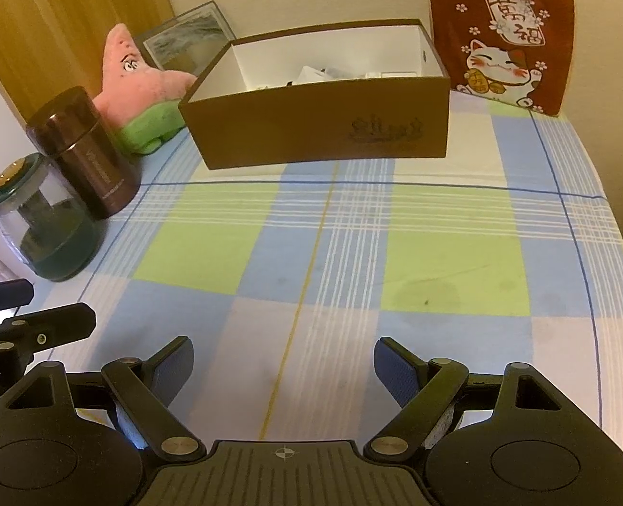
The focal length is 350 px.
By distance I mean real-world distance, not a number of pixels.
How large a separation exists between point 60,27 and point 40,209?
0.341 m

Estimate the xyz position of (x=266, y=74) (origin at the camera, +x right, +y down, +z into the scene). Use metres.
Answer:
(-0.080, -0.334, 0.606)

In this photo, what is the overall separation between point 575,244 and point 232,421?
15.64 inches

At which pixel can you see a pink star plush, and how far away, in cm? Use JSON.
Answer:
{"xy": [137, 80], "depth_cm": 49.0}

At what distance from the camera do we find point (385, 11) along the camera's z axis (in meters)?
0.626

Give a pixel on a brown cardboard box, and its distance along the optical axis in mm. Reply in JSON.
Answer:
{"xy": [323, 132], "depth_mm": 430}

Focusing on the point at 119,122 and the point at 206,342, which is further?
the point at 119,122

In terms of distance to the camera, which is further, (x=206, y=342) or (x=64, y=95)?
(x=64, y=95)

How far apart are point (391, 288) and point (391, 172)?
0.170 meters

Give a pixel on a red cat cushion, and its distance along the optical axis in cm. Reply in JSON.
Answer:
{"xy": [505, 37], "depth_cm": 40.7}

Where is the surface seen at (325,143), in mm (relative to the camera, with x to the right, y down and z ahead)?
(19, -140, 444)

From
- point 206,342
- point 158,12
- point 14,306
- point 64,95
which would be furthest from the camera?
point 158,12

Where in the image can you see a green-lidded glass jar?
(46,223)

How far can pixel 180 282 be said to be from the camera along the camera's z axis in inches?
15.11

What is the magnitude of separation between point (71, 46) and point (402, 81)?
21.06 inches

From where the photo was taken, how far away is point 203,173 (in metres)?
0.505

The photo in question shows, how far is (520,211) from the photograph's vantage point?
0.363 m

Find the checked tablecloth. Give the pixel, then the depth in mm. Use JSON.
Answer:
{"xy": [381, 261], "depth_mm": 357}

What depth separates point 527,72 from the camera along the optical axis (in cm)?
42.7

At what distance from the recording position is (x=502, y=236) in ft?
1.140

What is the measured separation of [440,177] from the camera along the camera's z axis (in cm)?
41.6

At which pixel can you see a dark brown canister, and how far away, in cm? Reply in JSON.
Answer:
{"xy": [87, 156], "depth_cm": 41.0}

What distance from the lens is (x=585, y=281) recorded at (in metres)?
0.291
